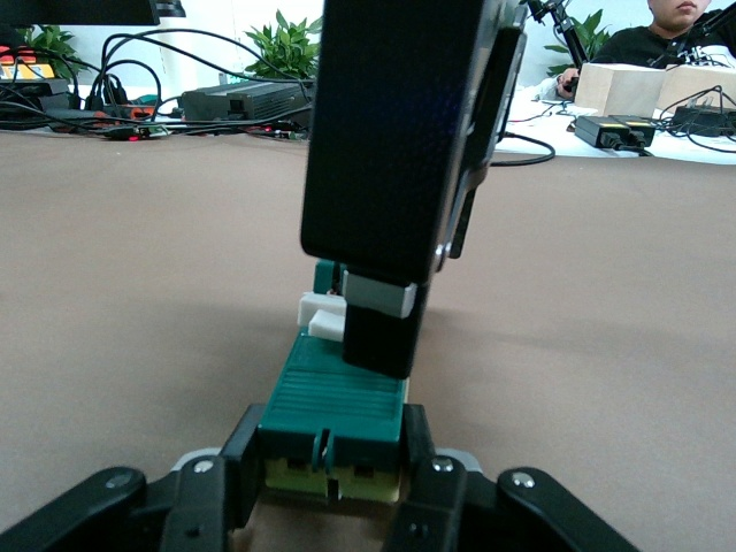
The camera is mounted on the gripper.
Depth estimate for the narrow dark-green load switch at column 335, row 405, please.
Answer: 5.5in, roughly.
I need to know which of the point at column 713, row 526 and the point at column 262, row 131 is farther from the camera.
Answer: The point at column 262, row 131, it's more distant.
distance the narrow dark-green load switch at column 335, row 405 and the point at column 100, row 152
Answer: The distance is about 22.7in.
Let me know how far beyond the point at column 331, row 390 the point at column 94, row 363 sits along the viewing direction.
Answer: It's 2.3in farther away.
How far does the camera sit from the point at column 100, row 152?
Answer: The depth is 22.1in.
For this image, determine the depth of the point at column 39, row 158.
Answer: 20.9in from the camera.
